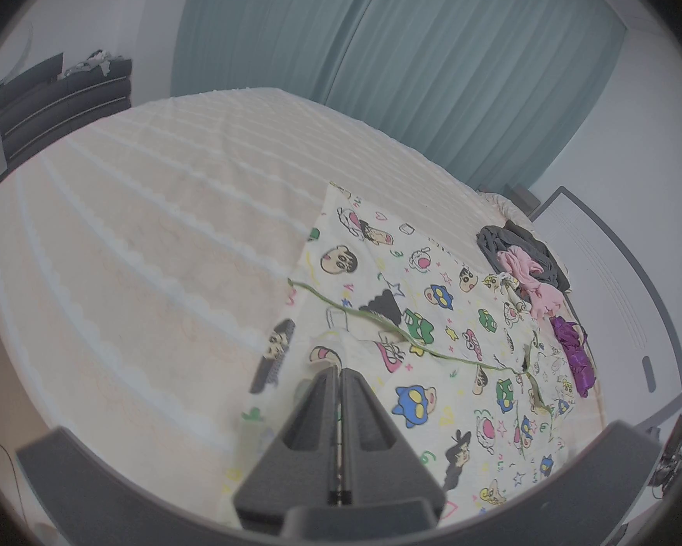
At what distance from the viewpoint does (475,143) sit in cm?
111.0

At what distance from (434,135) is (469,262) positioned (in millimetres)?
1261

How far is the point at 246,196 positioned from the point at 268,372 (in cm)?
22.4

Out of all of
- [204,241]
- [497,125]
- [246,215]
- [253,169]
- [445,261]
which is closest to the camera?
[204,241]

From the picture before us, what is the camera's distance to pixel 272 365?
0.14 meters

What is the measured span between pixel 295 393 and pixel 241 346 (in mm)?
56

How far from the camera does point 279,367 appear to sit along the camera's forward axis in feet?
0.48

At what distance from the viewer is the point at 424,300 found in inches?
10.09

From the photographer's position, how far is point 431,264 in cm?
31.4

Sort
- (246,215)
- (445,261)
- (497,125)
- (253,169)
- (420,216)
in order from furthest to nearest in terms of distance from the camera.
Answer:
1. (497,125)
2. (420,216)
3. (445,261)
4. (253,169)
5. (246,215)

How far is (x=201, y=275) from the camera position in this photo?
16.5 centimetres

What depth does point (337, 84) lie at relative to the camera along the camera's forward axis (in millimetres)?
1045

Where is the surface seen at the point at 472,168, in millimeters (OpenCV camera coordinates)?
(997, -782, 1242)

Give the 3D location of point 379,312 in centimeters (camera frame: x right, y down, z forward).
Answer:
(4.0, 4.1, 20.6)

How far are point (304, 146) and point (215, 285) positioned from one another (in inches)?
16.33

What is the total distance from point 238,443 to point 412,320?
8.08 inches

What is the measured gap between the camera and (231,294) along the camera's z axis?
168 millimetres

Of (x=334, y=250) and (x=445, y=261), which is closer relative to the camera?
(x=334, y=250)

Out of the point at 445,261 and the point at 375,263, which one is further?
the point at 445,261

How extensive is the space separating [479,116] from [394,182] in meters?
1.23

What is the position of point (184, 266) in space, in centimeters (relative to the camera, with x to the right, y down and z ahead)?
(-14.9, -0.6, 16.1)

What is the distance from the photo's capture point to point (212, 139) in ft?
1.03

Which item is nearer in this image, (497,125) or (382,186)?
(382,186)
